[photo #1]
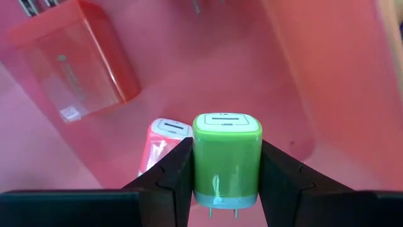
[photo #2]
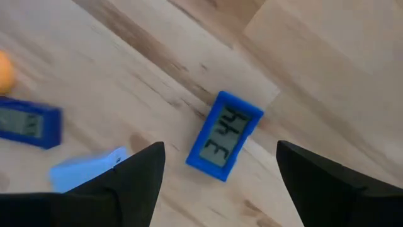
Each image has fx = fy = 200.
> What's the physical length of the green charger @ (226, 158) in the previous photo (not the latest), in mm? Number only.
42
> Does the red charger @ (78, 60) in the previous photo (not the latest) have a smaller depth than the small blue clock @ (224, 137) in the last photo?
yep
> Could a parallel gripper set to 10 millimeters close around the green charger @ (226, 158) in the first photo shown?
nope
